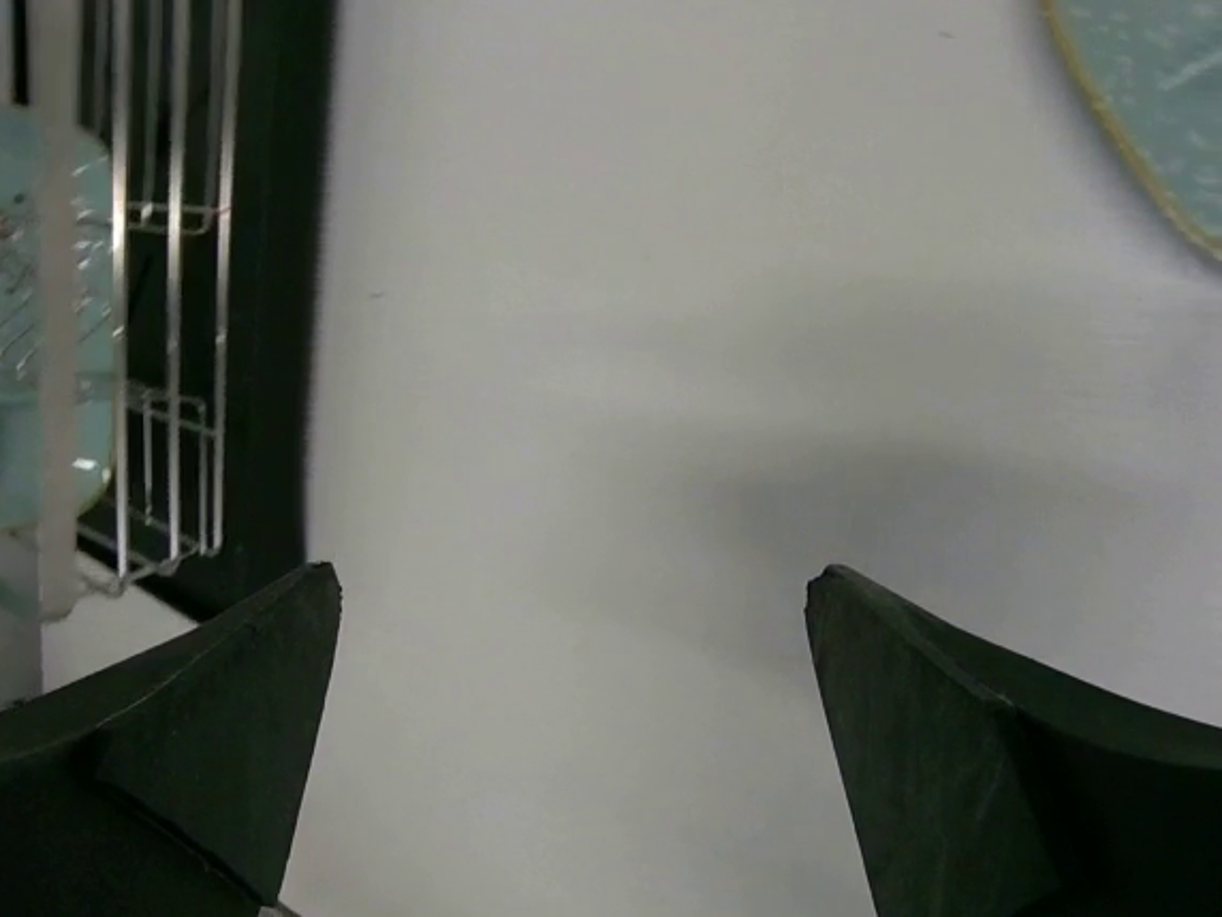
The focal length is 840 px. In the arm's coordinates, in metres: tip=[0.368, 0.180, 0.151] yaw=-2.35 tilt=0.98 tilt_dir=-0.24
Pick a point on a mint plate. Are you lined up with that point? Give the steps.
Mint plate: pixel (1169, 86)
Spot straight below the gripper: (878, 498)
Gap right in the picture ≈ 0.078 m
Gap up in the picture ≈ 0.111 m
Picture right, in the arm's axes = (cos(yaw), sin(yaw)) = (cos(-2.35), sin(-2.35)) = (-0.703, -0.711)
Picture up, in the arm's axes = (-sin(yaw), cos(yaw)) = (0.711, -0.703)
Move = gap right × picture right + gap up × picture up = 0.078 × (-0.703, -0.711) + 0.111 × (0.711, -0.703) = (0.024, -0.133) m
New position = tip + move = (0.368, 0.180) + (0.024, -0.133) = (0.392, 0.047) m
Distance to move = √(0.024² + (-0.133)²) = 0.135 m
Lined up (within 0.02 m)? 0.135 ≥ 0.02, so no
